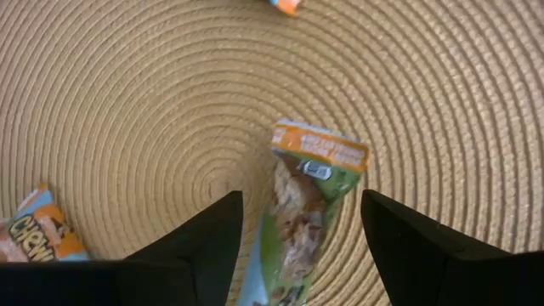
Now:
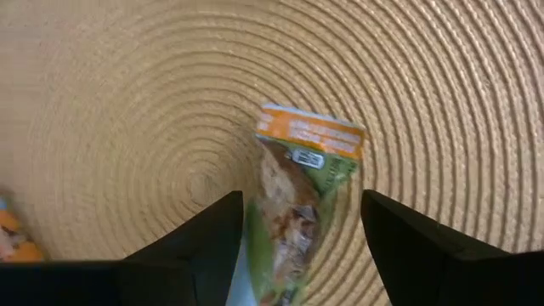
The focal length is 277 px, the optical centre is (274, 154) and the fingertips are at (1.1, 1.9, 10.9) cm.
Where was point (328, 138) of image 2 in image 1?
[336, 152]
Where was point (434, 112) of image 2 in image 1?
[435, 130]
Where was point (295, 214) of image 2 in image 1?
[303, 220]
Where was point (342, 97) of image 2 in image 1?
[351, 114]
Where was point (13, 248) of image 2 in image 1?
[60, 238]
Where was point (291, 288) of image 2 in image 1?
[299, 285]
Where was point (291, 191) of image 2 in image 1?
[300, 199]
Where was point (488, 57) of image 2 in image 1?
[488, 81]
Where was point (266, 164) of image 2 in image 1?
[279, 174]
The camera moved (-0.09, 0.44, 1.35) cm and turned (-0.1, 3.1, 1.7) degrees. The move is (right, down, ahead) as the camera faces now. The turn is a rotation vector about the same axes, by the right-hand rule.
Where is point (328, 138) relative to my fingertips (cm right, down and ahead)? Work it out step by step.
In image 1: (336, 152)
Lens distortion: small
With the camera's turn undone = (336, 152) rotated by (0.1, -3.1, -1.7) degrees = (320, 150)
Shift in y = 150 - 138 = 12 px
Pixels from centre = 150 - 154 = -4 px
Depth = (focal length × move down - pixels from centre × move ahead) / shift = (277 × 0.44 - (-4) × 1.35) / 12 = (121.88 - (-5.4)) / 12 = 127.28 / 12 = 10.6 cm
Right of the camera = (x - centre x) × depth / focal length = (328 - 274) × 10.6 / 277 = 2.1 cm
Down from the camera = (y - centre y) × depth / focal length = (138 - 154) × 10.6 / 277 = -0.6 cm
Offset = (right, down, depth) - fingertips = (2.1, -0.6, 10.6) - (1.1, 1.9, 10.9) = (1.0, -2.5, -0.3) cm
Would closing now pinch that exact spot? no
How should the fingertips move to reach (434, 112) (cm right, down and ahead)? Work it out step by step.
In image 1: (435, 130)
Lens distortion: small
With the camera's turn undone = (435, 130) rotated by (0.1, -3.1, -1.7) degrees = (415, 126)
Shift in x = 415 - 434 = -19 px
Pixels from centre = 415 - 274 = 141 px
Depth = (focal length × move right - pixels from centre × move ahead) / shift = (277 × (-0.09) - 141 × 1.35) / (-19) = (-24.93 - 190.35) / (-19) = -215.28 / (-19) = 11.3 cm
Right of the camera = (x - centre x) × depth / focal length = (434 - 274) × 11.3 / 277 = 6.5 cm
Down from the camera = (y - centre y) × depth / focal length = (112 - 154) × 11.3 / 277 = -1.7 cm
Offset = (right, down, depth) - fingertips = (6.5, -1.7, 11.3) - (1.1, 1.9, 10.9) = (5.4, -3.6, 0.4) cm
Would closing now pinch that exact spot? no
